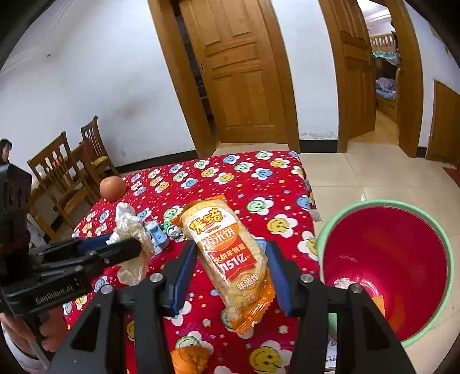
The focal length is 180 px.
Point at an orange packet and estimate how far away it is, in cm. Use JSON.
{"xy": [232, 259], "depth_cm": 10.6}
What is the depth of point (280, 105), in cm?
137.1
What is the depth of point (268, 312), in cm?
14.1
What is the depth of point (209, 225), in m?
0.120
